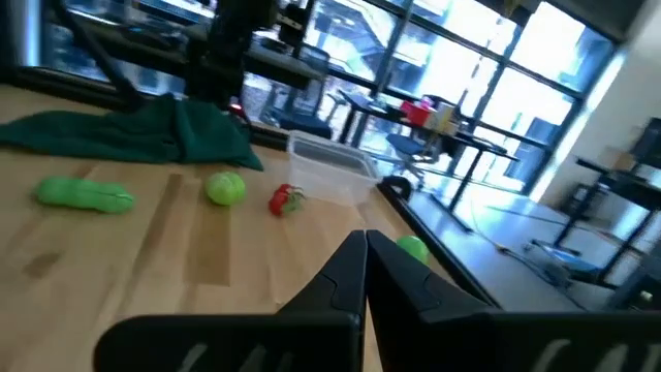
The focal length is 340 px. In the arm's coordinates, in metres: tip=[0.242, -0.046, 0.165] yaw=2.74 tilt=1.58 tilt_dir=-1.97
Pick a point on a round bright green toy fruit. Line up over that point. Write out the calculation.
Round bright green toy fruit: at (225, 186)
Going straight down, the gripper lands: below the image
Error right in the image ≈ -0.116 m
Error up in the image ≈ 0.326 m
Image right, in the arm's axes = (cos(yaw), sin(yaw)) = (cos(2.74), sin(2.74)) = (-0.920, 0.391)
Image up, in the arm's axes = (-sin(yaw), cos(yaw)) = (-0.391, -0.920)
Move = error right × image right + error up × image up = -0.116 × (-0.920, 0.391) + 0.326 × (-0.391, -0.920) = (-0.021, -0.345) m
New position = tip + move = (0.242, -0.046) + (-0.021, -0.345) = (0.221, -0.391) m
Distance to move = √((-0.021)² + (-0.345)²) = 0.346 m
Lined up already (within 0.02 m)? 0.346 ≥ 0.02, so no
